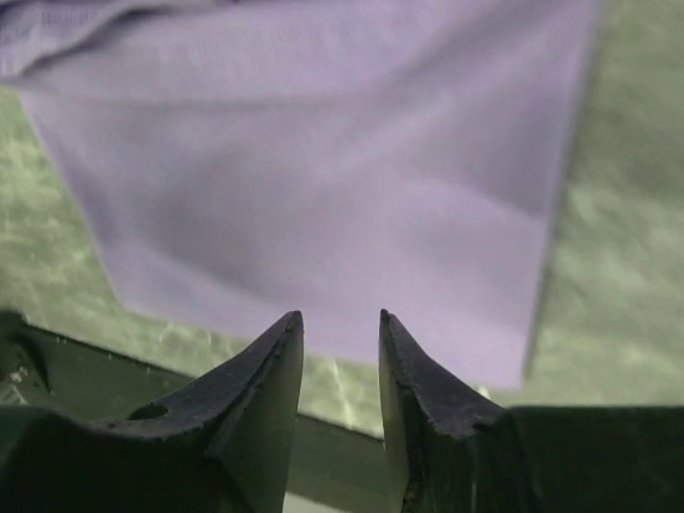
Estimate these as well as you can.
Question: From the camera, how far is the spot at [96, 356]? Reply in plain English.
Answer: The depth is 0.38 meters.

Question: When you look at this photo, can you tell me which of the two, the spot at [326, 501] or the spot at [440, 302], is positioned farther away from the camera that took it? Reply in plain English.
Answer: The spot at [326, 501], by depth.

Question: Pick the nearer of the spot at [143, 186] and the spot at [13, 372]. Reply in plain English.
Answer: Going with the spot at [143, 186].

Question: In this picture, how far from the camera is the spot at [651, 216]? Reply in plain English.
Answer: Looks like 0.17 meters.

